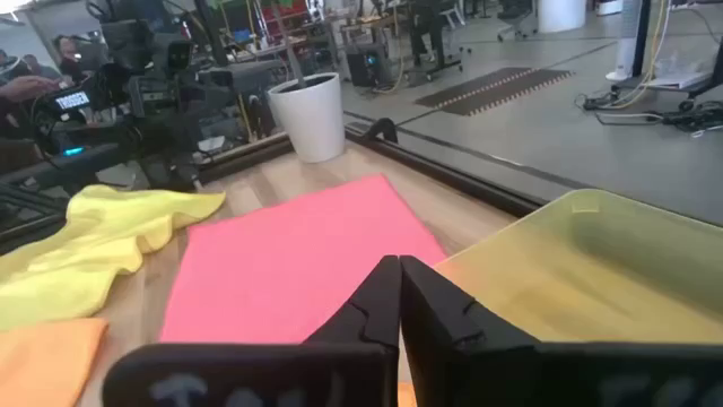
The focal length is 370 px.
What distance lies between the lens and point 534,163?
2.298m

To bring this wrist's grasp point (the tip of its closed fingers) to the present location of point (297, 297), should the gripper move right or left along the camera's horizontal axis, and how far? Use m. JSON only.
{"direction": "left", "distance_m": 0.075}

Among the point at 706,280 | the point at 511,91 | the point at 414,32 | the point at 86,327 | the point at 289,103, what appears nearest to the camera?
the point at 706,280

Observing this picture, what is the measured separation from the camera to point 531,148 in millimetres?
2496

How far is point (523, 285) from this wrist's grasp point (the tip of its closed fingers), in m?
0.246

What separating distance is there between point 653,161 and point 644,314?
226.2 centimetres

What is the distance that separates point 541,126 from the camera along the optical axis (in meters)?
2.763

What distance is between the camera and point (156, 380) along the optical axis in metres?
0.036

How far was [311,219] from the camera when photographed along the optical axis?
0.501 m

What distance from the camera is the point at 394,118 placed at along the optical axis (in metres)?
3.820

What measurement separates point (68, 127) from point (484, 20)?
213.94 inches

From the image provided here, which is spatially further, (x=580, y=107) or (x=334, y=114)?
(x=580, y=107)

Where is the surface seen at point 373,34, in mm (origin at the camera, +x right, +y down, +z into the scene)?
(138, -2186, 4656)

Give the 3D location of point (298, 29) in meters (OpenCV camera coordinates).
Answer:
(-0.809, -2.235, 4.633)

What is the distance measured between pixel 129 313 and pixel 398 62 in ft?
16.020

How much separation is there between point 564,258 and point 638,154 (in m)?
2.316

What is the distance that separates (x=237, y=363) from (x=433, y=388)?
0.048 metres

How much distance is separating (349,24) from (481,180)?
472.5 centimetres

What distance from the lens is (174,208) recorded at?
1.957 ft

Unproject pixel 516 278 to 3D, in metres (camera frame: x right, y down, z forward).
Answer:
(0.130, 0.061, 0.309)

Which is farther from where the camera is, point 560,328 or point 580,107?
point 580,107

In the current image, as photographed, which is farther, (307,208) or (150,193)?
(150,193)

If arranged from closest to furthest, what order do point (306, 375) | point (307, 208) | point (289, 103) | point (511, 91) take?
1. point (306, 375)
2. point (307, 208)
3. point (289, 103)
4. point (511, 91)

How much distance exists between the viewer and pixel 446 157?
276.1 centimetres

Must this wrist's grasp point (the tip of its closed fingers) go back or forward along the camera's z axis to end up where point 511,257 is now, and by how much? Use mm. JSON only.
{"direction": "forward", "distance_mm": 187}

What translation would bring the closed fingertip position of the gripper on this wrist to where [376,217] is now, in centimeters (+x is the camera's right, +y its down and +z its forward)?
(0.8, -0.4, 36.0)

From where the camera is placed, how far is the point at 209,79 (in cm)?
58.4
